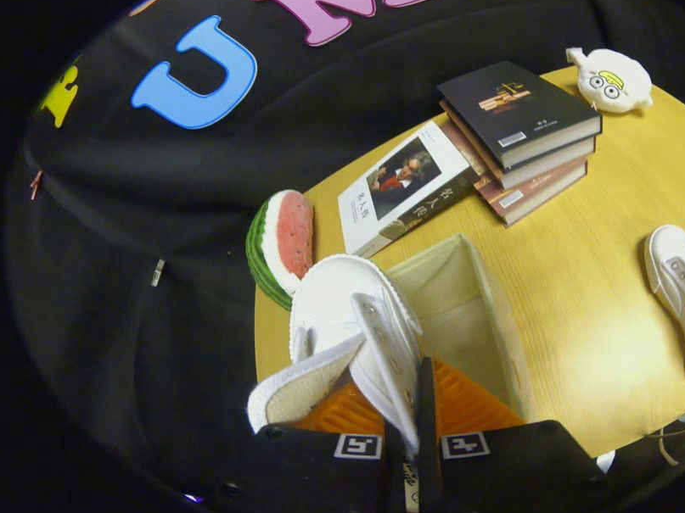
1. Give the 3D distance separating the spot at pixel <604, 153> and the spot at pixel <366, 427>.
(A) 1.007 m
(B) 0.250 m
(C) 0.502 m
(C) 0.502 m
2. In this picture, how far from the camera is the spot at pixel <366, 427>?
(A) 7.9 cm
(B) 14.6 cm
(A) 7.9 cm
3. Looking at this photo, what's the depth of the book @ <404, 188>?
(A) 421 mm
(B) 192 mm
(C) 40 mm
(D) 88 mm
(A) 421 mm
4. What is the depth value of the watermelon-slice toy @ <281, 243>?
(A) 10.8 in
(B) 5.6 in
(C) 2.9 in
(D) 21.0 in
(D) 21.0 in
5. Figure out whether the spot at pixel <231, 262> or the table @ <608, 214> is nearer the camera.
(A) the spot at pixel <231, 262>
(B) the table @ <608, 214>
(B) the table @ <608, 214>
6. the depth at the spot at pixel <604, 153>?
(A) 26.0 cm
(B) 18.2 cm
(A) 26.0 cm
